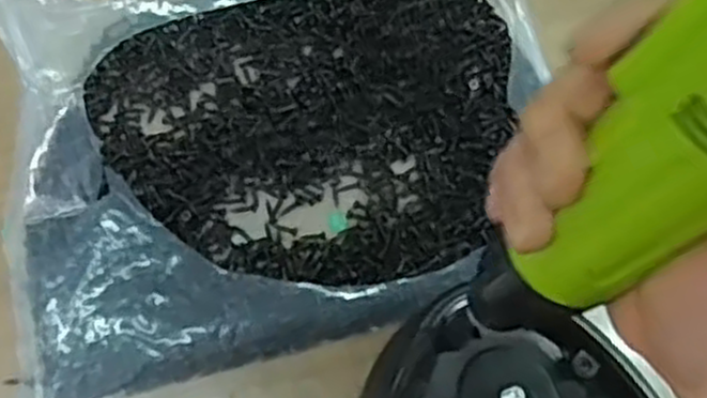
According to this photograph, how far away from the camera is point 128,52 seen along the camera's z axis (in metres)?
0.424

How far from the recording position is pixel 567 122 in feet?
0.718

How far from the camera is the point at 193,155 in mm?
411

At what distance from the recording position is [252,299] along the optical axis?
0.395 meters

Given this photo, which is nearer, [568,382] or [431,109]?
[568,382]

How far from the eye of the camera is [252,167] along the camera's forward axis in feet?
1.359

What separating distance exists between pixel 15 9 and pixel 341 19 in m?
0.165

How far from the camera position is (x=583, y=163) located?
21.7 centimetres

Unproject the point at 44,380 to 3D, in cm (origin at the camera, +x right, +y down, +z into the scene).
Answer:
(-14.3, 8.3, 38.5)

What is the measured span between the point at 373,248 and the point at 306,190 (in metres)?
0.044

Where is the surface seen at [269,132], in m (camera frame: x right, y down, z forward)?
(-0.043, -0.034, 0.414)

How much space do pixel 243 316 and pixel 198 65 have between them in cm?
13.2

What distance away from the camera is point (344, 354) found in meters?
0.402

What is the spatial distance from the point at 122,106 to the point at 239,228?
88 mm

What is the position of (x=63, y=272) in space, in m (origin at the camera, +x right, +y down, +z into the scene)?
(-0.135, 0.034, 0.384)

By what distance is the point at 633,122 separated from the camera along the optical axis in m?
0.202

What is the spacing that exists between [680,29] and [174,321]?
0.894 ft

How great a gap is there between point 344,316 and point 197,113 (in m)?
0.126

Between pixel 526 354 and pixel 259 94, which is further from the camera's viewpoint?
pixel 259 94

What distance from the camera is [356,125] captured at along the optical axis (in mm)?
419
